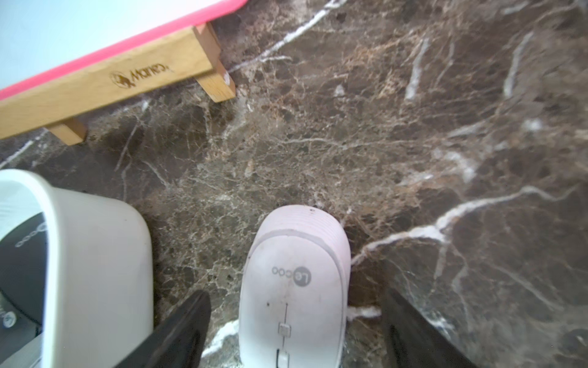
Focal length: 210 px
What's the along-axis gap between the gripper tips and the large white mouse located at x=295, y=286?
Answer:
0.009 meters
